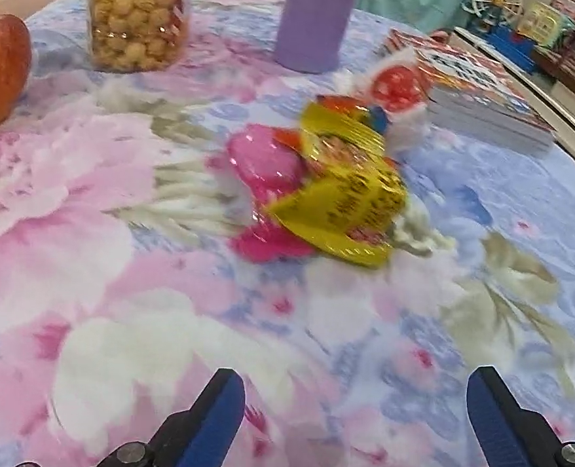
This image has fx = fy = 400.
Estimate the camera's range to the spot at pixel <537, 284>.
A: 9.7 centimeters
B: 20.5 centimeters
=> B: 20.5 centimeters
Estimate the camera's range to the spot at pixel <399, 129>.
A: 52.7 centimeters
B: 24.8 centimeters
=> B: 24.8 centimeters
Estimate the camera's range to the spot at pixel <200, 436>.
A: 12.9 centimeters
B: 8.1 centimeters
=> B: 8.1 centimeters
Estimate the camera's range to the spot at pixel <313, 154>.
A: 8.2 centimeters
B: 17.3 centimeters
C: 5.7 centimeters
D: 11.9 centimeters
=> B: 17.3 centimeters
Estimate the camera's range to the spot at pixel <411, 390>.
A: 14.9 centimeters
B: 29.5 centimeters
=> A: 14.9 centimeters
